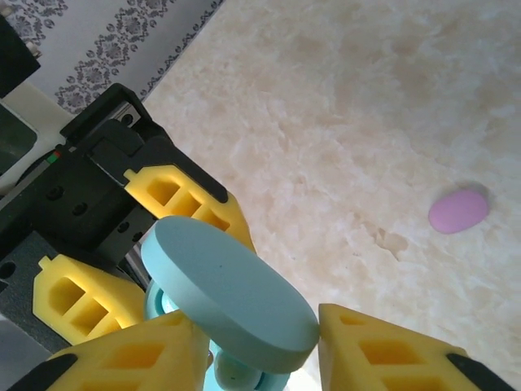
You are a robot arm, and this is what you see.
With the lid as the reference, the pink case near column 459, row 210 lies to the right in the picture.
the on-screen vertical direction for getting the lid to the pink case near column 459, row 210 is up
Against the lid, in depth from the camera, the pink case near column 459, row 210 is farther.
